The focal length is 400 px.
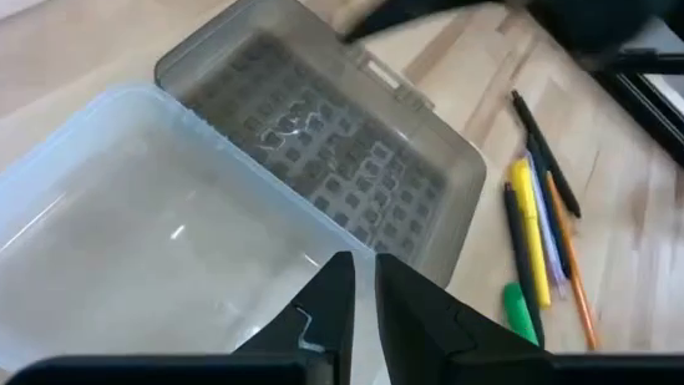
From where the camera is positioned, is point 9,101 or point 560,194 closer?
point 9,101

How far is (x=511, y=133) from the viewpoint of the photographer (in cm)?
39.1

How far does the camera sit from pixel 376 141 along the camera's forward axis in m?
0.310

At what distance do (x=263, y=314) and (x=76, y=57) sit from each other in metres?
0.187

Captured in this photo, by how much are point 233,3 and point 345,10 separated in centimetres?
10.1

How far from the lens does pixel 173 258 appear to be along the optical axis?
0.701ft

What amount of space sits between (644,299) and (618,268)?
0.040m

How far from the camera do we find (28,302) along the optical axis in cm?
17.8

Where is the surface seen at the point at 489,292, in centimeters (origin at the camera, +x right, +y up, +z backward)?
(10.9, -7.4, -30.2)

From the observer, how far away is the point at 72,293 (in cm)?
18.7

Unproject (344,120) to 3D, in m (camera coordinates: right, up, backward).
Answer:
(0.002, 0.054, -0.304)

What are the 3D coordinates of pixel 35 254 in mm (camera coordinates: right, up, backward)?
(-147, -30, -186)

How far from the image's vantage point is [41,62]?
22.3 cm

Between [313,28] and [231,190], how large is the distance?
0.534 ft

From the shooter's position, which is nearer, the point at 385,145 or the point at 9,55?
the point at 9,55

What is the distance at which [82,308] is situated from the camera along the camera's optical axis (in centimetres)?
18.6

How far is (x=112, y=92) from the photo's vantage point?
23.5 cm

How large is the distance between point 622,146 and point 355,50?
367 mm

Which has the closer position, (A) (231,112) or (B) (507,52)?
(A) (231,112)

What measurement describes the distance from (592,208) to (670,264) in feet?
0.400

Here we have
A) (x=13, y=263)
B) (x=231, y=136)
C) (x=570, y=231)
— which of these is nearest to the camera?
(x=13, y=263)

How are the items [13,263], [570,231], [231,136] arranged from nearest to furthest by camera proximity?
1. [13,263]
2. [231,136]
3. [570,231]

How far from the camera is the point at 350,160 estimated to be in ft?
0.955
